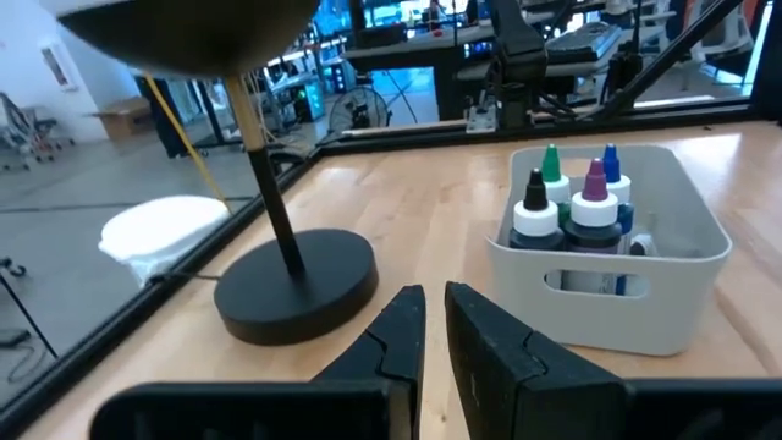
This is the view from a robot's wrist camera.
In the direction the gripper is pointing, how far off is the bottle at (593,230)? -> 13.6 cm
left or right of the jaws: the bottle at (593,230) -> Right
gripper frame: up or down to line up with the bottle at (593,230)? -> Down
